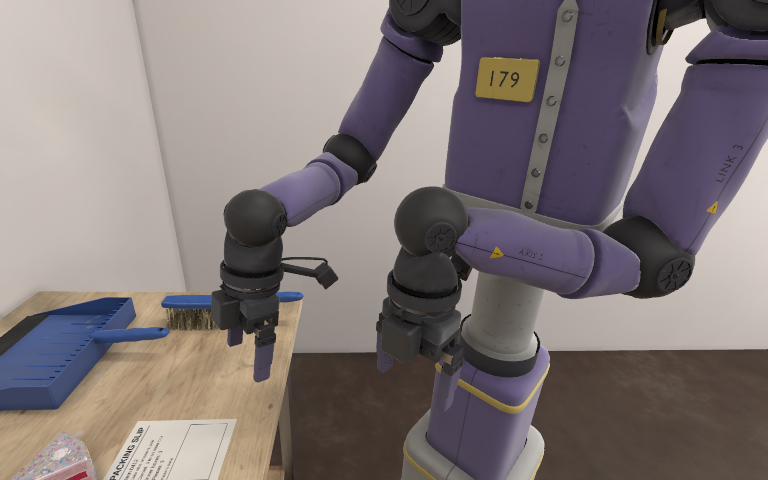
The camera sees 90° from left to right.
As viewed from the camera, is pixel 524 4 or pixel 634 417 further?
pixel 634 417

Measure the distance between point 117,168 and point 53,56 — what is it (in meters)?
0.343

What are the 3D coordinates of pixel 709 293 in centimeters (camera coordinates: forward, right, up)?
(193.3, 164.1, -27.0)

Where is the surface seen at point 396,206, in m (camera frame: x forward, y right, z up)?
(1.611, 0.053, 0.141)

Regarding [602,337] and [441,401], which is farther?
[602,337]

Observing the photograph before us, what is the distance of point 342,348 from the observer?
6.248 ft

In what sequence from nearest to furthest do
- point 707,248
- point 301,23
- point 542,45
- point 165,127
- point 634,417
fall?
point 542,45 < point 301,23 < point 165,127 < point 634,417 < point 707,248

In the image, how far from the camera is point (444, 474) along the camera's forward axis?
0.623 m

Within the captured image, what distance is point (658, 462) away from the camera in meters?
1.461

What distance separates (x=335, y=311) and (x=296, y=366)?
31.9cm

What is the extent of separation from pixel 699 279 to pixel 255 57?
7.349 ft

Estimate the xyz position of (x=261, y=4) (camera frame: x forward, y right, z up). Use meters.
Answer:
(1.275, -0.407, 0.783)

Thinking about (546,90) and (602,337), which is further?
(602,337)

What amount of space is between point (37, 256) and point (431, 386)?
147.2 cm

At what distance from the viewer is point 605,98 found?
1.151ft

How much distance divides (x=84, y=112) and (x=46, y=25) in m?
0.208

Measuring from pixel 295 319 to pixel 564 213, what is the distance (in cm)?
61.6

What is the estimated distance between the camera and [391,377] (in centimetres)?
178.1

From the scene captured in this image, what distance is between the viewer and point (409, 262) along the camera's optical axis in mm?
332

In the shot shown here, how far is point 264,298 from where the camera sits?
16.98 inches

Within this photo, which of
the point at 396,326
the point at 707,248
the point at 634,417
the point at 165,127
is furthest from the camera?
the point at 707,248

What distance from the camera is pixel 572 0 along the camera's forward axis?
333mm

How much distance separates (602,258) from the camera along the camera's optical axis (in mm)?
340
